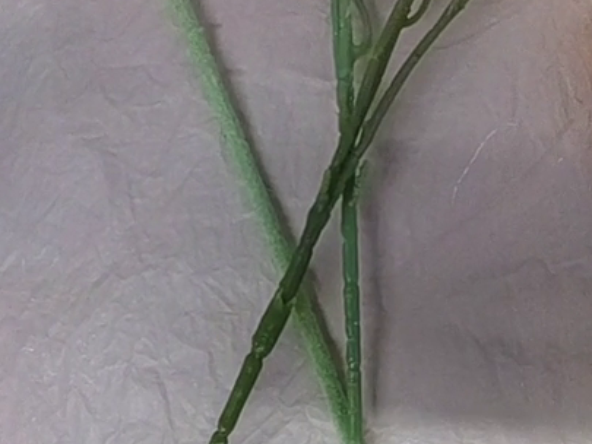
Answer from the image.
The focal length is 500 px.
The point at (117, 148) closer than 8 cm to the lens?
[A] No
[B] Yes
A

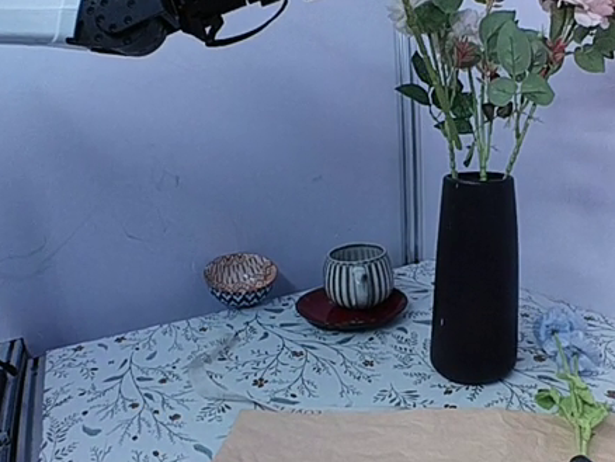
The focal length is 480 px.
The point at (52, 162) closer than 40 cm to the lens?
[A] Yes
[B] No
B

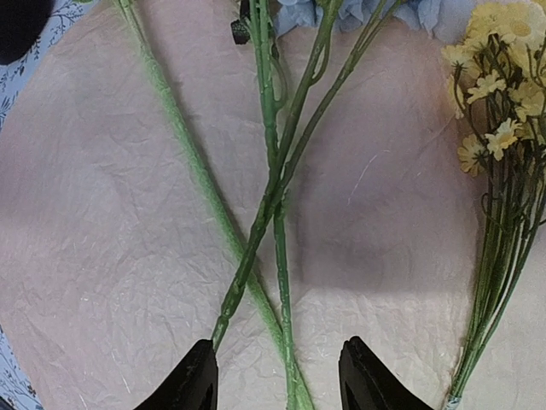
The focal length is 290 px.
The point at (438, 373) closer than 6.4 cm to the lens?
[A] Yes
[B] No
B

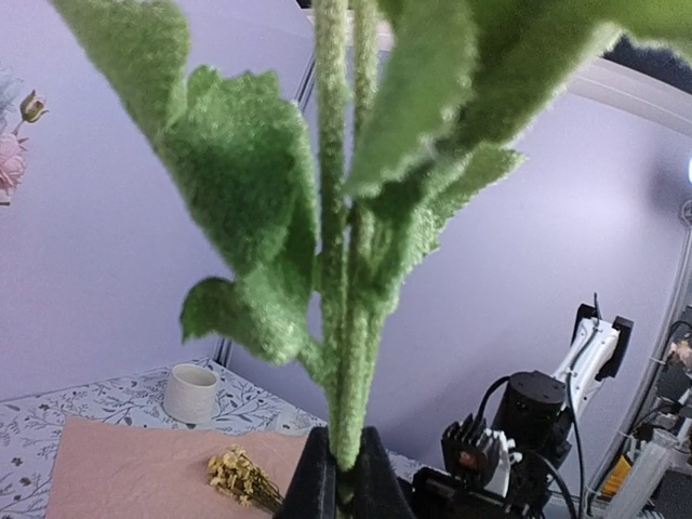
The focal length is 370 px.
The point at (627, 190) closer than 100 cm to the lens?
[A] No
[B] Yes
B

